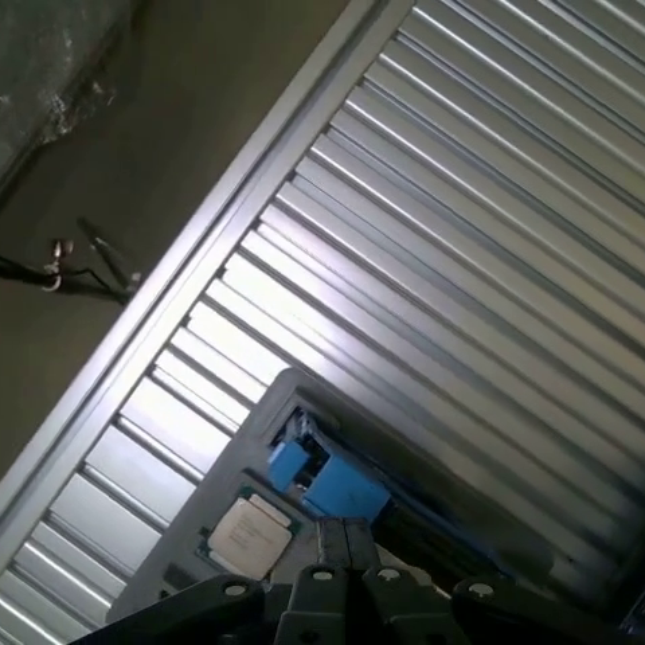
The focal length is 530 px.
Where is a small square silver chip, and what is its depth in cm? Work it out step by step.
Location: (249, 531)
Edge pixels: (222, 517), (279, 558)
Span in pixels = √((279 − 222)² + (558 − 517)²) = 70 px
Physical span ≈ 4.3 cm
Depth = focal length × physical span / span in pixels = 530 × 4.3 / 70 = 32.6 cm
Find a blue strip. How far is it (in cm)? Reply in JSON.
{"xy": [336, 487], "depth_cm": 18.6}
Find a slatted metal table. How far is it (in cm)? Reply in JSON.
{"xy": [477, 203], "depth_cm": 35.3}
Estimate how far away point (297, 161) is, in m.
0.356
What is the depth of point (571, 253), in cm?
34.9
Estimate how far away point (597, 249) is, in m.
0.349
